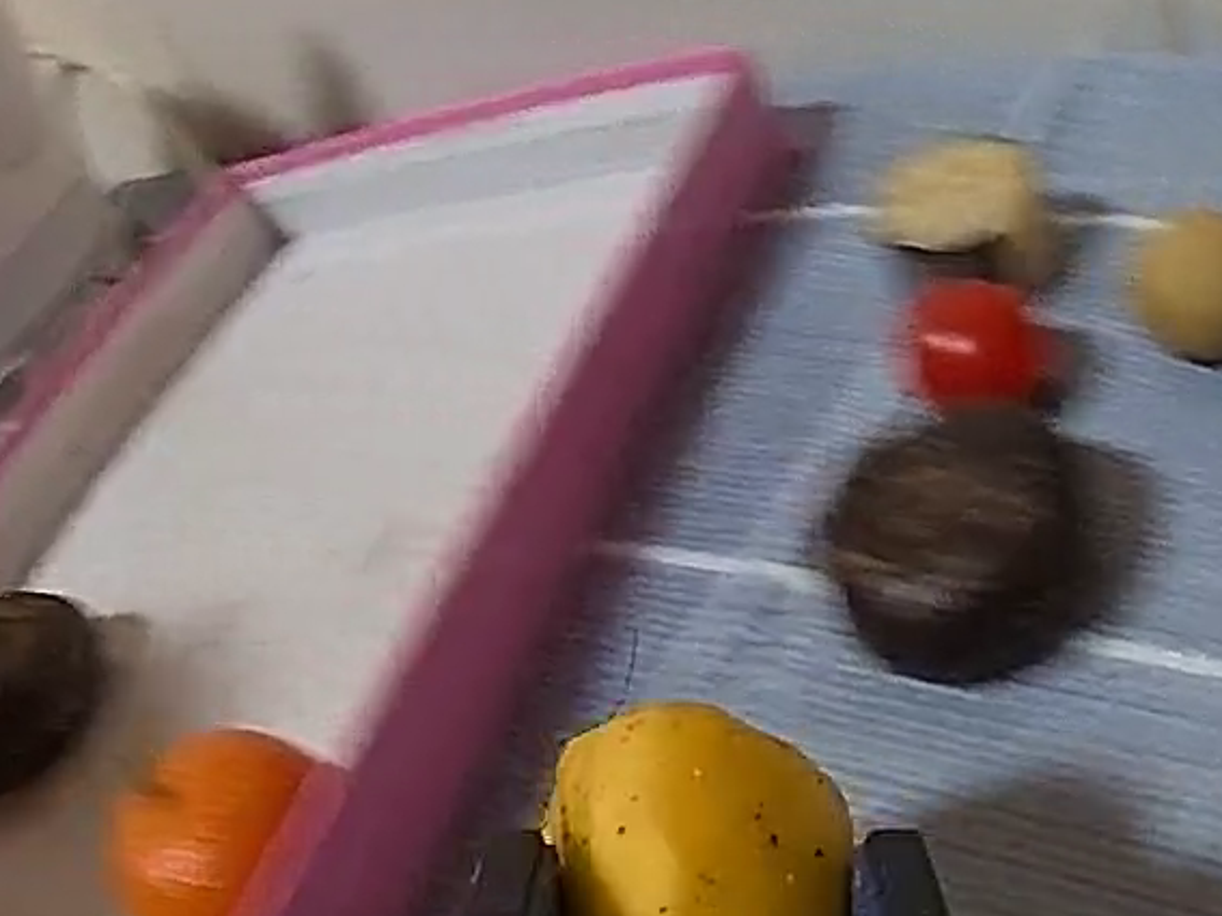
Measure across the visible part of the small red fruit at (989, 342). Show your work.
True size ≈ 2.6 cm
Endpoints: (907, 349), (1057, 338)
Size in the image = √((1057 − 907)² + (349 − 338)²) = 150 px
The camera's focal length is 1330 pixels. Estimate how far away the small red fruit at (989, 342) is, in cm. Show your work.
Depth = focal length × true size ÷ size in the image = 1330 × 2.6 ÷ 150 = 23.1 cm
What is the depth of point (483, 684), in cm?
21.9
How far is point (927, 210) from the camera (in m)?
0.248
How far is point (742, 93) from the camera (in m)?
0.312
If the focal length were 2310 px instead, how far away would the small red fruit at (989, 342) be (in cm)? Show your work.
Depth = focal length × true size ÷ size in the image = 2310 × 2.6 ÷ 150 = 40.0 cm
